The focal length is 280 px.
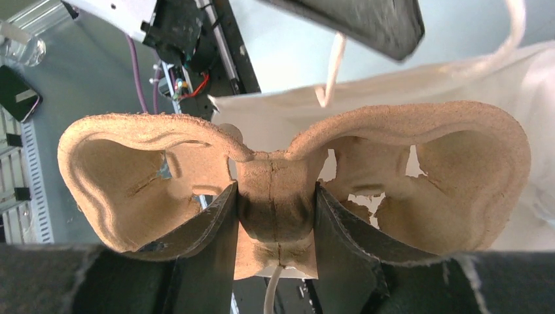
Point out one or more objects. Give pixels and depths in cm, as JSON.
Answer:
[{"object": "brown pulp cup carrier", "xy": [458, 170], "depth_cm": 13.1}]

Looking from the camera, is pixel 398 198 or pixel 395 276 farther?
pixel 398 198

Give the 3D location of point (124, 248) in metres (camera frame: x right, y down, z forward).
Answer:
(-0.084, 0.049, 0.150)

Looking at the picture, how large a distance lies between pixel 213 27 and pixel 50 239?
0.531 m

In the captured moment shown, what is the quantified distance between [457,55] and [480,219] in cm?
37.7

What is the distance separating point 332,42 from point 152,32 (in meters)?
0.272

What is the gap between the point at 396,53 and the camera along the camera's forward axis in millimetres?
113

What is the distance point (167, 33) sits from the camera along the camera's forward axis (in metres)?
0.381

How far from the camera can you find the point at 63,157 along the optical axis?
5.01 inches

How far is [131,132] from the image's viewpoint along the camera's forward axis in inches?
4.68

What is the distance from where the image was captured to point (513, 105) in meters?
0.365

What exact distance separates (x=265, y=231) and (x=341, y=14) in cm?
10.1

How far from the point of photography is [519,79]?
0.357 metres

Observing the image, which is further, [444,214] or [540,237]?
[540,237]

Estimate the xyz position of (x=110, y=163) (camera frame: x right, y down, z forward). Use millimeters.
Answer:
(-85, 3, 142)

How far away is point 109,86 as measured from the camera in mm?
572

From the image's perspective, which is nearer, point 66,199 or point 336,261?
point 336,261

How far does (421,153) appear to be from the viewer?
0.474ft
